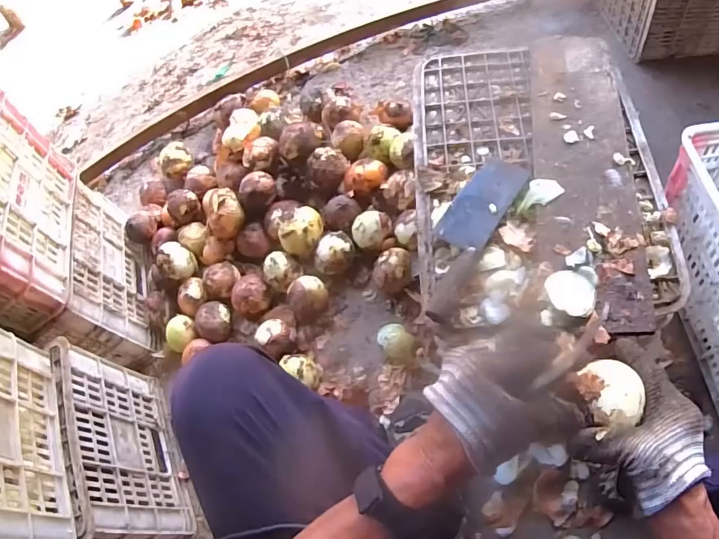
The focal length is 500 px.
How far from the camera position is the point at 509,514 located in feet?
2.254

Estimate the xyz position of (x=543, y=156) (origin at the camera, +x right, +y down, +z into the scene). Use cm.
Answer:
(24.7, -16.0, 64.6)

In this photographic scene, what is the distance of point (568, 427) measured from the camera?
32.6cm

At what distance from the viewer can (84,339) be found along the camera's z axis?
2.814 ft

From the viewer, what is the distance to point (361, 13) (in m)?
1.320

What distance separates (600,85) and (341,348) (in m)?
0.637

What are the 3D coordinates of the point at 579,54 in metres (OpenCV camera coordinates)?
(0.338, -0.365, 0.715)

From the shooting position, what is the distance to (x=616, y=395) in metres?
0.333

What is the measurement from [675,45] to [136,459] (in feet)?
4.667

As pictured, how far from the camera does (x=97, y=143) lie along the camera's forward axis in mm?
1402

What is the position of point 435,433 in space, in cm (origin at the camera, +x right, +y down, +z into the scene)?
(4.9, 11.4, 33.3)

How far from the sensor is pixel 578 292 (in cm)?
53.4

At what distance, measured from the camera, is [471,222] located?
2.078 feet

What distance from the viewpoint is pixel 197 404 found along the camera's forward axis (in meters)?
0.403
